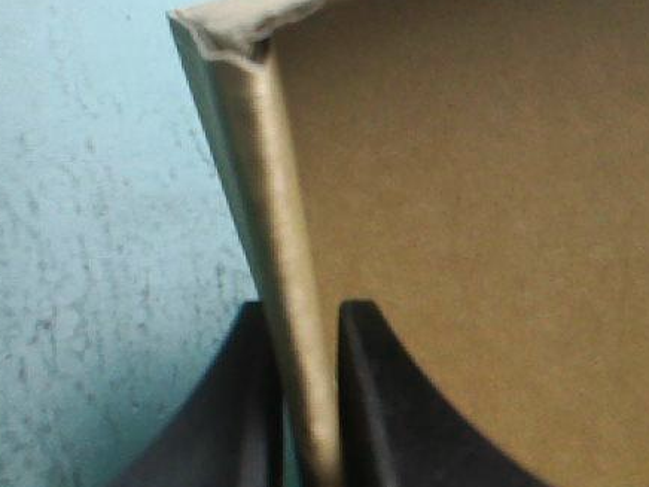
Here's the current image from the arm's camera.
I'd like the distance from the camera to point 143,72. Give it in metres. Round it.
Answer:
It's 0.36 metres away.
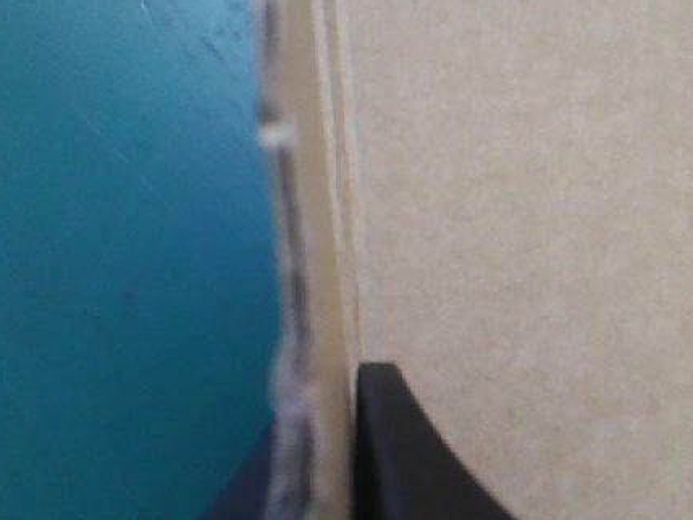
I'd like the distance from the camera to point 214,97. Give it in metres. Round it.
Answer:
It's 0.27 metres away.
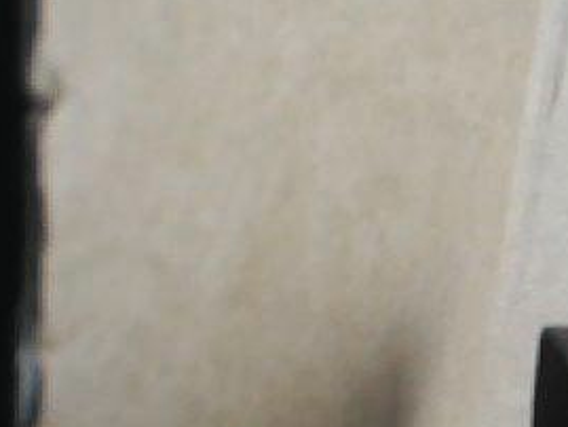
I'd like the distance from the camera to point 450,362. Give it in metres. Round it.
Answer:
It's 0.16 metres away.
